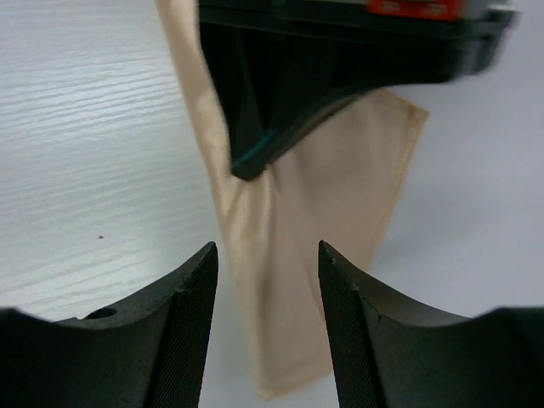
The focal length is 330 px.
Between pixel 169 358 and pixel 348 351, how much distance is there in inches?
1.91

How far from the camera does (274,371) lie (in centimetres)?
19.1

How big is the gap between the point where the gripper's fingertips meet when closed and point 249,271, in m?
0.045

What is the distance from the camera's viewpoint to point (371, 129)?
0.735 feet

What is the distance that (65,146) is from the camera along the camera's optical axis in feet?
0.592

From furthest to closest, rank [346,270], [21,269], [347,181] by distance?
1. [347,181]
2. [21,269]
3. [346,270]

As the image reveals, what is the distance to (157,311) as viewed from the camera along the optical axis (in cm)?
7.9

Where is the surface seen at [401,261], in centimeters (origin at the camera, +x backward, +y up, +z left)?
(-23.3, -4.0, -9.2)

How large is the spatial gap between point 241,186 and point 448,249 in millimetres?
161

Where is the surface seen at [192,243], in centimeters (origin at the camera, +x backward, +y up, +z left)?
(-19.8, -2.3, 4.6)

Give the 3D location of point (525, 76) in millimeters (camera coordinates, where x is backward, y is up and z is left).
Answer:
(-255, 99, -198)

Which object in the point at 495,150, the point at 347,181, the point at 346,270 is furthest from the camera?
the point at 495,150

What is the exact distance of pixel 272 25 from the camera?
0.105 metres

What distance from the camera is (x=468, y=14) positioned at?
2.79 inches

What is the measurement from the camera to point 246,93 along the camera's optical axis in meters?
0.144

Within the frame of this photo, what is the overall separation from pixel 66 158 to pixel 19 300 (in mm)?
80

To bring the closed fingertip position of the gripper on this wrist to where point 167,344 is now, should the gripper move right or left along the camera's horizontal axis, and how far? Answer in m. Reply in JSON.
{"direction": "left", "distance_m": 0.022}

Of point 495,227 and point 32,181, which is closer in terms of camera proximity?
point 32,181

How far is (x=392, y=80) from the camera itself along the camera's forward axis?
0.090 meters

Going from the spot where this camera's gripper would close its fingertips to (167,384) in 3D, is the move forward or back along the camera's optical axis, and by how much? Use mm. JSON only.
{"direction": "back", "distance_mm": 70}

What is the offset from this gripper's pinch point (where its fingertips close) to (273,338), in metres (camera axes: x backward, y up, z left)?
(-0.041, -0.056, -0.004)

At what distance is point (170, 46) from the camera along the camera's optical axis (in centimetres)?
19.2

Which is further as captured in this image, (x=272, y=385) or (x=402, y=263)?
(x=402, y=263)

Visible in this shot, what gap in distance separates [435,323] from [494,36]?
3.30 inches

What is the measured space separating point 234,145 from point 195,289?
0.085 m

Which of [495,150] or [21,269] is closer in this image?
[21,269]

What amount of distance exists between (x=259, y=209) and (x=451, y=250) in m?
0.153
